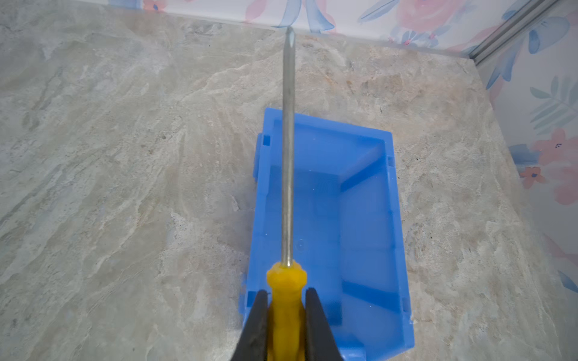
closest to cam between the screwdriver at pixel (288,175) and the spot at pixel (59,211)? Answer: The screwdriver at pixel (288,175) is closer to the camera.
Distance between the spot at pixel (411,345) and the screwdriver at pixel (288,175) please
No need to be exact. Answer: 20 centimetres or so.
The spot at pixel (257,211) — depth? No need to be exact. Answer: Depth: 18 centimetres.
